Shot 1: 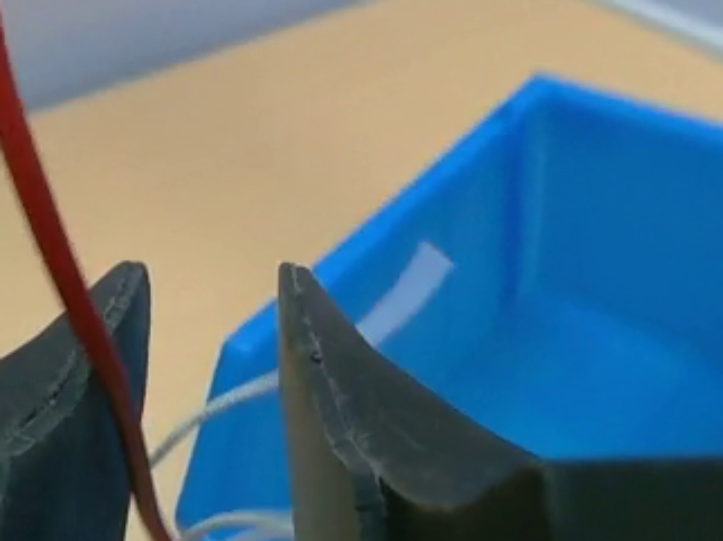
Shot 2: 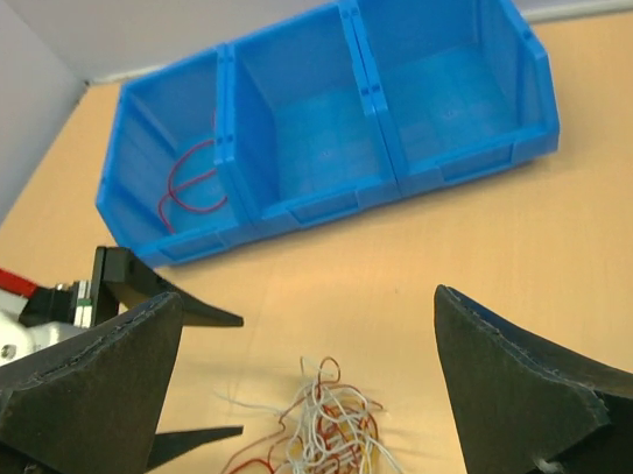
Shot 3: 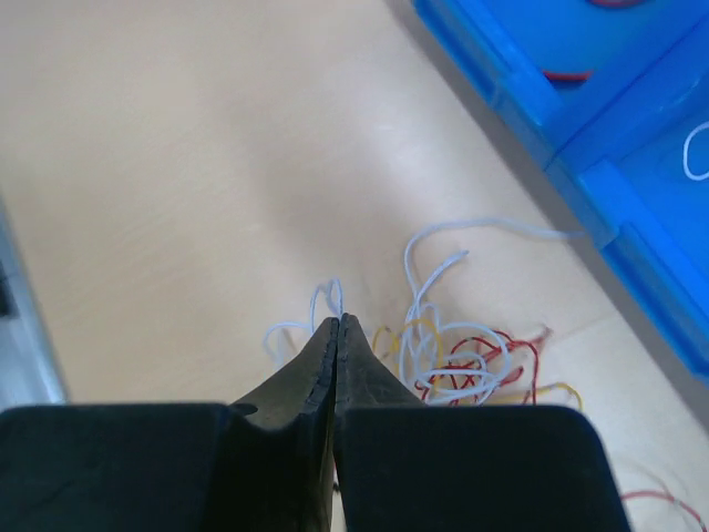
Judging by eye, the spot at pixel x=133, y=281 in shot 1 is 0.133 m from the camera.
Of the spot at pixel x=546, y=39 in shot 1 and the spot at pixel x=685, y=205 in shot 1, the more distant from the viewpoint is the spot at pixel x=546, y=39 in shot 1.
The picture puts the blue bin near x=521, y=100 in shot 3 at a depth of 0.172 m.
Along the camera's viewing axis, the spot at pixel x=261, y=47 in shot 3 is 0.263 m out.
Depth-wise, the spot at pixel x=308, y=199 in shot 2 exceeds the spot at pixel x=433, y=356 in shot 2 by 0.073 m.
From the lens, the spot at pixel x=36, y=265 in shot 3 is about 0.290 m away.
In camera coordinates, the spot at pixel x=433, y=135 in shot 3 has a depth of 0.235 m.
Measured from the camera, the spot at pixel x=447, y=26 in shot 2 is 0.549 m away.
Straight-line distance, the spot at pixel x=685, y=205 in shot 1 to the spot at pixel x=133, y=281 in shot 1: 0.294 m.
